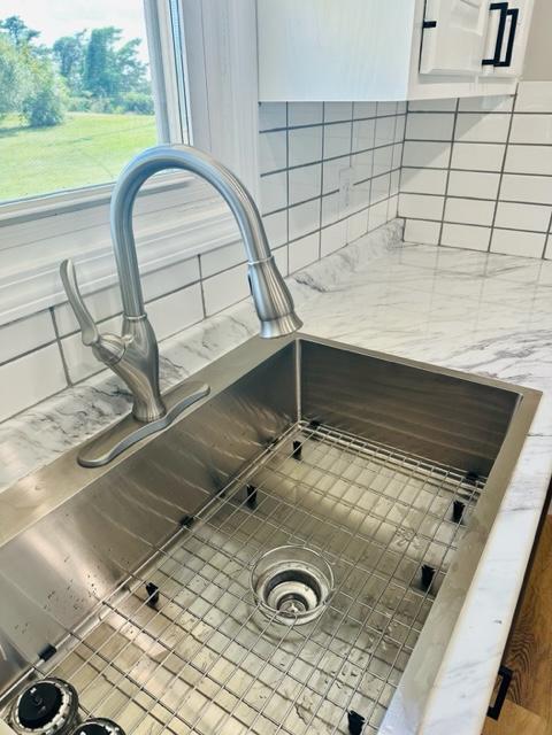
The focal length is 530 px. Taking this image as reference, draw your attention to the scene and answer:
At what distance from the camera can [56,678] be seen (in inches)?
24.0

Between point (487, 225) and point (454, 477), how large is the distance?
102cm

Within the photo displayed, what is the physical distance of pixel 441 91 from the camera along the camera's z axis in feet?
3.14

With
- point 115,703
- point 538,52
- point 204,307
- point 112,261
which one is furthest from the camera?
point 538,52

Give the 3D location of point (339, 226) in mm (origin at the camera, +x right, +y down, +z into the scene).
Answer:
(173, -381, 1432)

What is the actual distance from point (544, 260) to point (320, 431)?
1015 mm

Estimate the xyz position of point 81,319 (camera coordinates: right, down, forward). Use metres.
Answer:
(-0.25, -0.06, 0.68)

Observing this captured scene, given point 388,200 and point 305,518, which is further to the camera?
point 388,200

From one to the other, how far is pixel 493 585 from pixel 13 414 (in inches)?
25.2

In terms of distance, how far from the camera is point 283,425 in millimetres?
1087

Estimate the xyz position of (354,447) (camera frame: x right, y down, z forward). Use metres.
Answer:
(0.15, 0.16, 1.03)

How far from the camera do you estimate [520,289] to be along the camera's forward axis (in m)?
1.38

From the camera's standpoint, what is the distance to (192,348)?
0.97 metres

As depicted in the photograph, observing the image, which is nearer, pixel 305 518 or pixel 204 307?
pixel 305 518

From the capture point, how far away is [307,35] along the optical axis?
2.90 ft

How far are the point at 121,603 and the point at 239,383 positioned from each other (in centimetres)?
39

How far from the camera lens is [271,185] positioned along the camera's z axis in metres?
1.10

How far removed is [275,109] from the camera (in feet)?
3.45

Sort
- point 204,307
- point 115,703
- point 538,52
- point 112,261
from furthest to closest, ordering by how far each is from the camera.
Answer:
point 538,52
point 204,307
point 112,261
point 115,703

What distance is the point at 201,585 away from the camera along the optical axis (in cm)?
75

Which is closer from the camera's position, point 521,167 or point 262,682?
point 262,682

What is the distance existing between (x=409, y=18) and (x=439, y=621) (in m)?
0.82

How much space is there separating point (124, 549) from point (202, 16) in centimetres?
85
